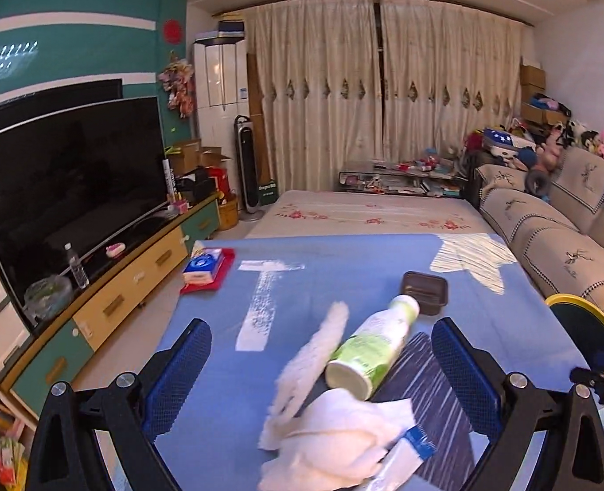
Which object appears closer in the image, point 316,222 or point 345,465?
point 345,465

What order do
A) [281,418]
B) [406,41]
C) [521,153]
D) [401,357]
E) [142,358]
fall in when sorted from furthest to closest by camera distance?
1. [406,41]
2. [521,153]
3. [142,358]
4. [401,357]
5. [281,418]

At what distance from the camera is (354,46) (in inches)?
85.66

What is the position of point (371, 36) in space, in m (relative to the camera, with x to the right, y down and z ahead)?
(0.659, -2.100, 2.074)

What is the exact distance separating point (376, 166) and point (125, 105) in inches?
91.90

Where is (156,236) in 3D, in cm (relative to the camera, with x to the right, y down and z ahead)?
(-89.3, -5.8, 150.6)

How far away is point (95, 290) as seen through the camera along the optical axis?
1046mm

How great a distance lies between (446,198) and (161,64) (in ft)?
9.364

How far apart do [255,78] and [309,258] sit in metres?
2.710

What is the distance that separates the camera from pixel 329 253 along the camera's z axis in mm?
497

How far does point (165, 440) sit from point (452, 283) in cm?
45.7

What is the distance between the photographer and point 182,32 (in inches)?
72.15

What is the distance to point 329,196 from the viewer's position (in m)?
2.496

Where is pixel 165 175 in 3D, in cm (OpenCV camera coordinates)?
(-101.8, -51.7, 180.2)

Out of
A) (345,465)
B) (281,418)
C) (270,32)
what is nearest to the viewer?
(345,465)

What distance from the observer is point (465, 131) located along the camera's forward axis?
2.286 m

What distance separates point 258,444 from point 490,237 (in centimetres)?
55.2

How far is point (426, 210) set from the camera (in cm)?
203.9

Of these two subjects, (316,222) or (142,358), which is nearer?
(142,358)

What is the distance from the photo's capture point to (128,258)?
4.201ft

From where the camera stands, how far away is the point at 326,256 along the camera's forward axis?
0.490 metres

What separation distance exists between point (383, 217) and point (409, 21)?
2.091 metres

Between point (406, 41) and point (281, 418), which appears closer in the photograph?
point (281, 418)
